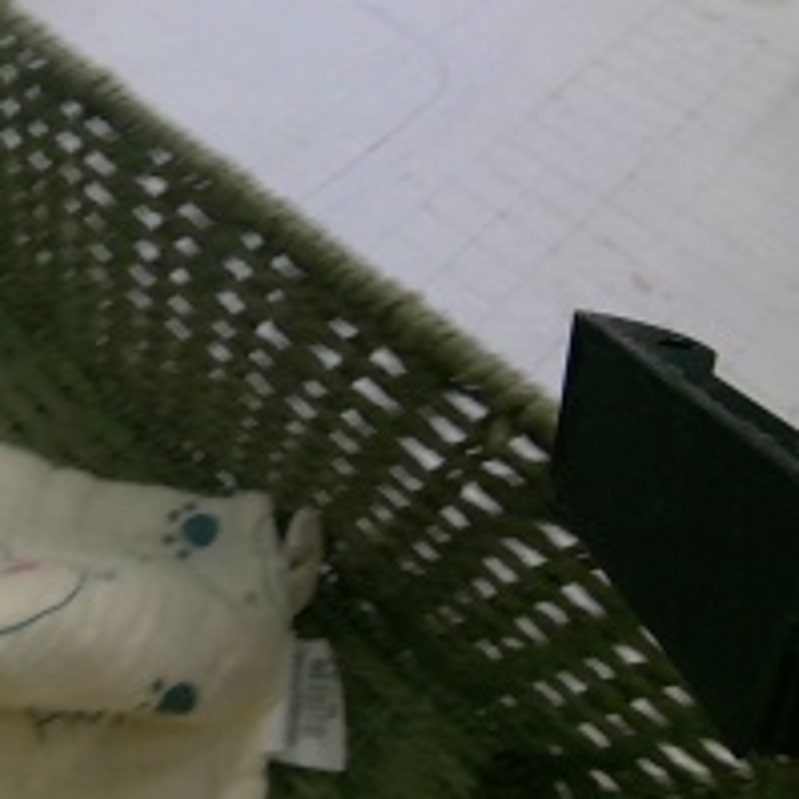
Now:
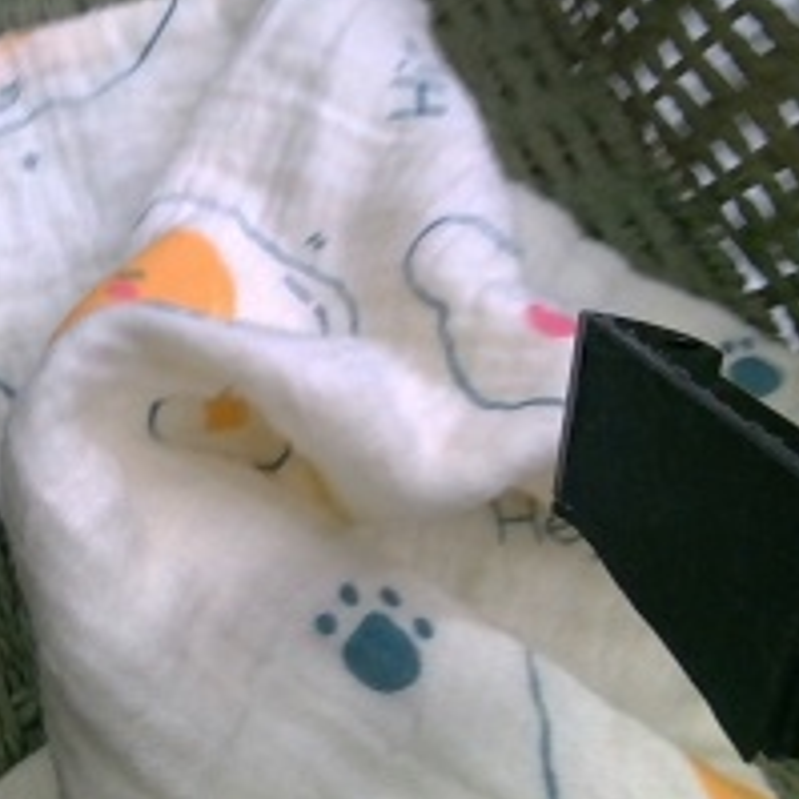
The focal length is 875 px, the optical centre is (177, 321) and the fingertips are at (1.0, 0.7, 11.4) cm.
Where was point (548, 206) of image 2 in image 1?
[21, 454]
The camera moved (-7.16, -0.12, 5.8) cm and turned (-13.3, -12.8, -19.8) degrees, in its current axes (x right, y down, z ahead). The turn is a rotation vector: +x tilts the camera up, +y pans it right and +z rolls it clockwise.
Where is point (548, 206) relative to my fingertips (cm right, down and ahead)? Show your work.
In image 1: (21, 454)
Lens distortion: small
Corrected for the turn = (21, 454) rotated by (13.3, 12.8, 19.8) degrees = (215, 226)
Shift in x = 215 - 548 = -333 px
Pixels from centre = 215 - 177 = 38 px
Depth = (focal length · move right - pixels from centre · move ahead) / shift = (875 · (-7.16) - 38 · 5.8) / (-333) = (-6265 - 220.4) / (-333) = -6485.4 / (-333) = 19.5 cm
Right of the camera = (x - centre x) · depth / focal length = (548 - 177) · 19.5 / 875 = 8.3 cm
Down from the camera = (y - centre y) · depth / focal length = (206 - 321) · 19.5 / 875 = -2.6 cm
Offset = (right, down, depth) - fingertips = (8.3, -2.6, 19.5) - (1.0, 0.7, 11.4) = (7.3, -3.3, 8.1) cm
Between the fingers? no
